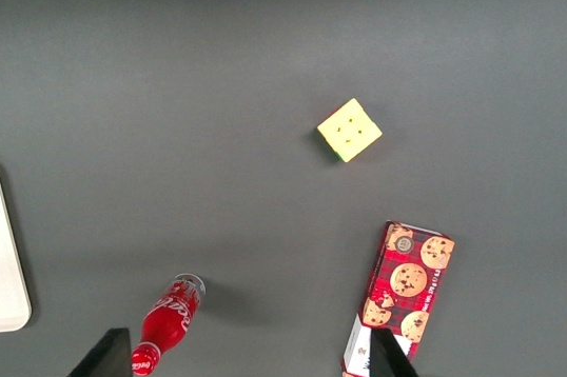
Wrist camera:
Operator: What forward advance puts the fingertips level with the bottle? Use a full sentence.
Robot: The along-axis distance from the fingertips to the bottle works out to 307 mm.
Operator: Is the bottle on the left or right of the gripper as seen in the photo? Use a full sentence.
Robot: For alignment with the bottle, the direction of travel is left.
